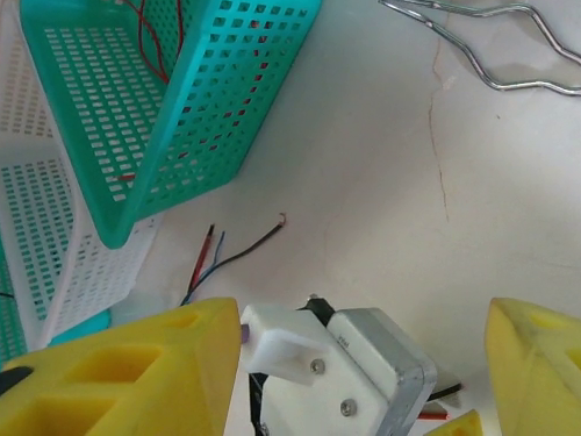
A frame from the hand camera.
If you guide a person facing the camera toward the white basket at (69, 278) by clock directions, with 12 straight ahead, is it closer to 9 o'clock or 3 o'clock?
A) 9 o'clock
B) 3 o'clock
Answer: B
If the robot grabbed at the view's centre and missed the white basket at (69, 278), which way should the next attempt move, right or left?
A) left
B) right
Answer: A
